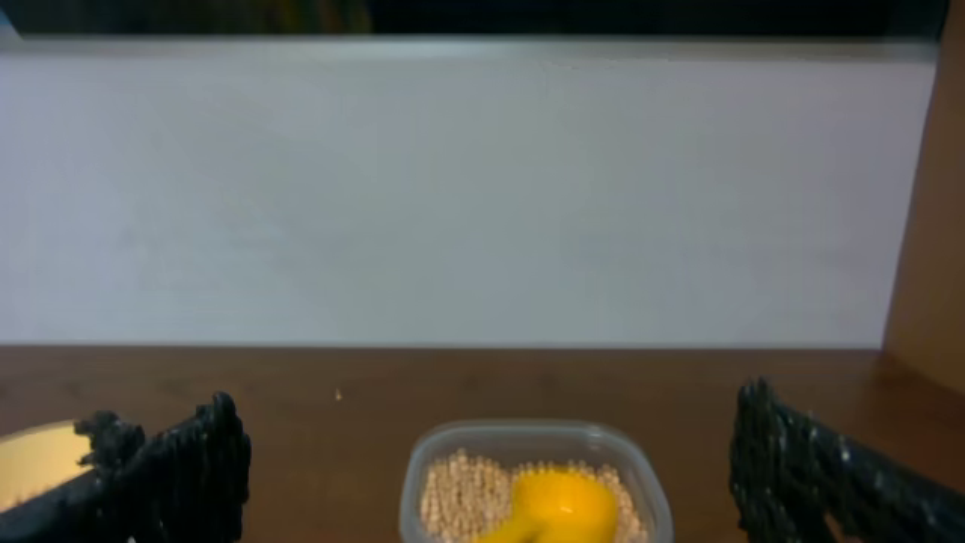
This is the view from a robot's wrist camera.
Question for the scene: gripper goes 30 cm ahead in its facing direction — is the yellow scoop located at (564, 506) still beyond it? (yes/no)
no

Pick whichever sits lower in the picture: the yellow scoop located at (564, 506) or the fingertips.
the yellow scoop located at (564, 506)

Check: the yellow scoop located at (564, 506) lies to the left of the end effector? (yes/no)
no

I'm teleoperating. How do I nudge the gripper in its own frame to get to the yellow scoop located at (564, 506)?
right by 5.3 cm, down by 18.9 cm, forward by 14.3 cm

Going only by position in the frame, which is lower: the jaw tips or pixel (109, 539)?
pixel (109, 539)

